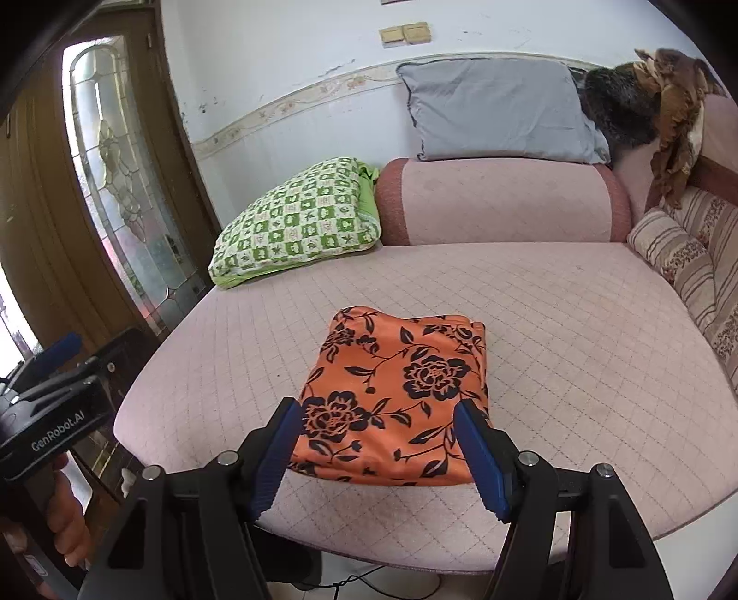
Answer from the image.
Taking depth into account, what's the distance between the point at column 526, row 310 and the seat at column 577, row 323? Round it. 10 cm
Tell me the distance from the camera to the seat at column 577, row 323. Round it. 40 cm
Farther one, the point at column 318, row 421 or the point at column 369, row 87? the point at column 369, row 87
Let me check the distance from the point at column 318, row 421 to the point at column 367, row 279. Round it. 42 cm
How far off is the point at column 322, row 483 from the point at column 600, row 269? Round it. 68 cm
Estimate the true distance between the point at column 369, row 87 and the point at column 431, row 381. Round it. 101 cm
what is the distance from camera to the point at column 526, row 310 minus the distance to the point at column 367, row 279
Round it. -20 cm
